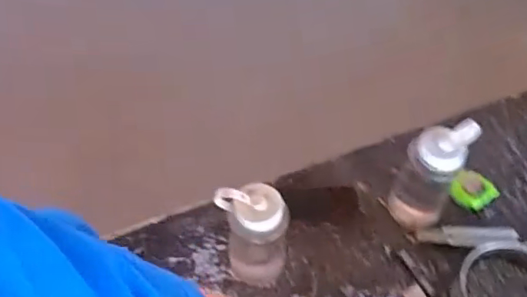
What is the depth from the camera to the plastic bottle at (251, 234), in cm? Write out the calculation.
Edge pixels: (244, 184), (271, 285)
Actual size across the view ≈ 16.0 cm
Apparent size = √((271 - 244)² + (285 - 184)²) = 105 px
Focal length ≈ 540 px
Distance from the camera = focal length × actual size / apparent size = 540 × 16.0 / 105 = 82.3 cm
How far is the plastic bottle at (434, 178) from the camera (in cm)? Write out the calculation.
Edge pixels: (468, 117), (412, 230)
Actual size across the view ≈ 20.8 cm
Apparent size = √((468 - 412)² + (230 - 117)²) = 126 px
Distance from the camera = focal length × actual size / apparent size = 540 × 20.8 / 126 = 89.1 cm
